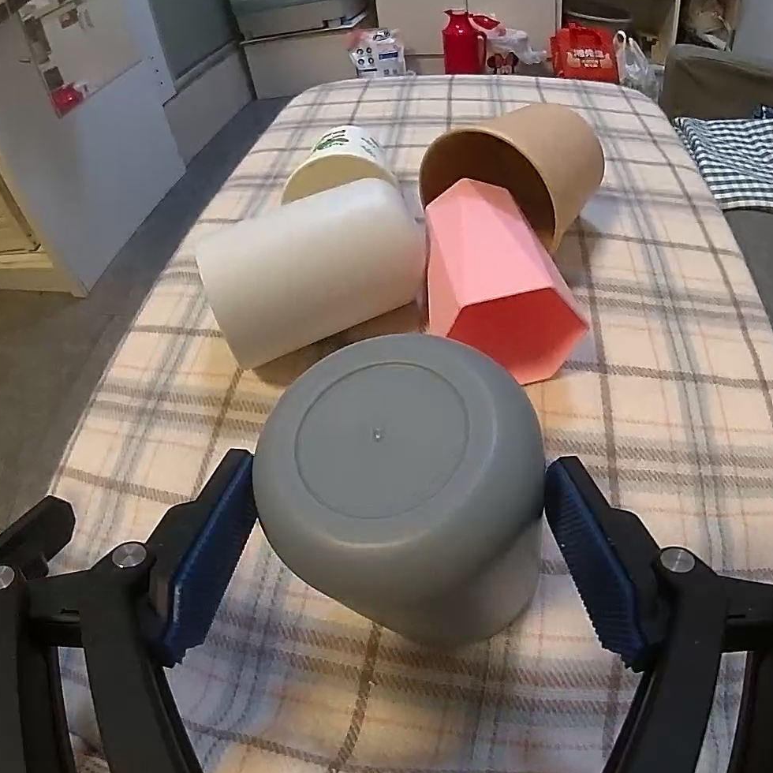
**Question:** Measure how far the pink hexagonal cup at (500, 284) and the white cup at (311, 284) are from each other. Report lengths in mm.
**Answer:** Somewhere around 84 mm.

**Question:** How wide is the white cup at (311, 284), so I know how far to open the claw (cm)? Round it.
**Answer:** Looks like 7 cm.

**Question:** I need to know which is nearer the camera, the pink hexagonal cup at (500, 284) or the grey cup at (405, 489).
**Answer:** The grey cup is closer to the camera.

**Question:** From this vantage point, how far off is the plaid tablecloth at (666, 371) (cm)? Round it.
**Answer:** About 22 cm.

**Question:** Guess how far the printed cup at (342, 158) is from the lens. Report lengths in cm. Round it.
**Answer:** Around 25 cm.

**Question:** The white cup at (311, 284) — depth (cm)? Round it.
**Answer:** 21 cm from the camera.

